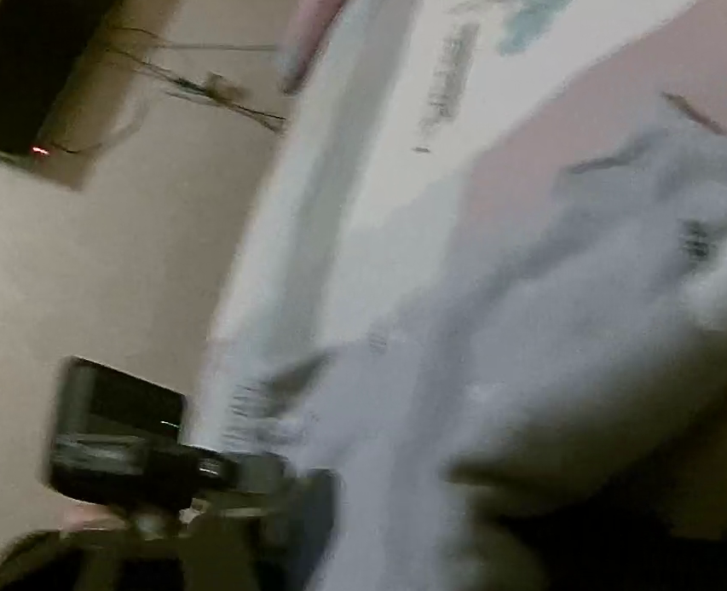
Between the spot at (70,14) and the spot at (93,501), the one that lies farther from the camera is the spot at (70,14).
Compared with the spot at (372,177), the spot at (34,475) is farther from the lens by 1.1 m.
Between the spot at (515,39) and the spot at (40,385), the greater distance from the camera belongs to the spot at (40,385).
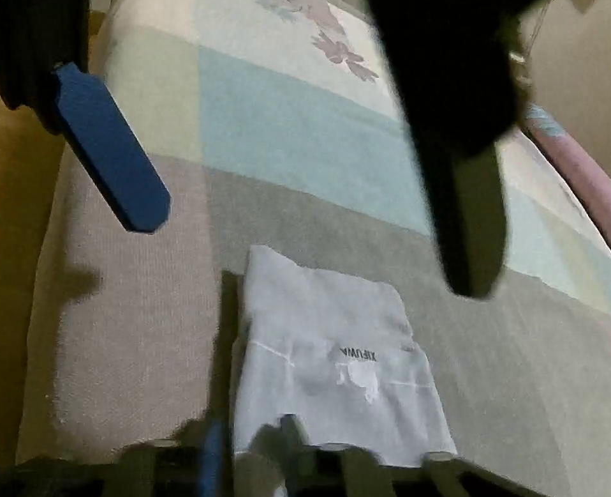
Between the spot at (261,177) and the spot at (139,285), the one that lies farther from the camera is the spot at (261,177).
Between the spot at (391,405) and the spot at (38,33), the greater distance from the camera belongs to the spot at (391,405).
